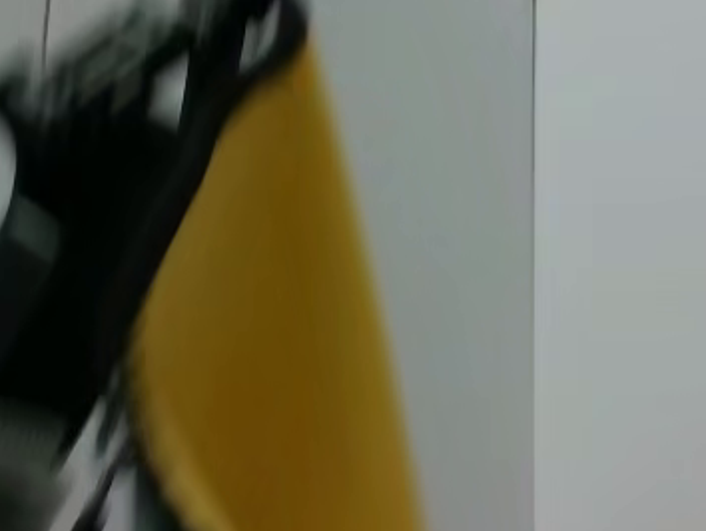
How far from the camera would you say point (511, 272) is?
A. 1.00 m
B. 0.51 m
C. 0.26 m
D. 1.96 m
A
How far from the camera would you say point (72, 10) is?
A. 3.43 m
B. 1.71 m
C. 0.85 m
C
How far from the camera would you say point (649, 232) is?
A. 1.78 m
B. 0.25 m
C. 0.92 m
D. 0.48 m
C
How far from the camera would you say point (459, 160) is?
A. 1.00 m
B. 1.47 m
C. 2.15 m
A
